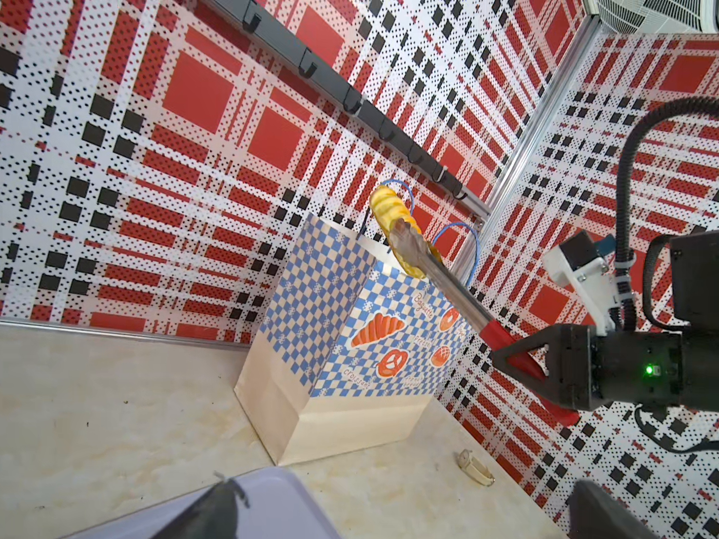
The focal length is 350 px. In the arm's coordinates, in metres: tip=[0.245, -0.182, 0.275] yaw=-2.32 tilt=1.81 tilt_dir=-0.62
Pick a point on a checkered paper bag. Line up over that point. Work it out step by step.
Checkered paper bag: at (361, 334)
Going straight down, the gripper lands: below the picture
Gap right in the picture ≈ -0.022 m
Gap up in the picture ≈ 0.319 m
Picture right, in the arm's axes = (cos(yaw), sin(yaw)) = (cos(-2.32), sin(-2.32)) = (-0.681, -0.732)
Picture up, in the arm's axes = (-sin(yaw), cos(yaw)) = (0.732, -0.681)
Move = gap right × picture right + gap up × picture up = -0.022 × (-0.681, -0.732) + 0.319 × (0.732, -0.681) = (0.248, -0.201) m
New position = tip + move = (0.245, -0.182) + (0.248, -0.201) = (0.493, -0.383) m
Distance to move = √(0.248² + (-0.201)²) = 0.319 m
Lined up before moving (within 0.02 m)? 0.319 ≥ 0.02, so no
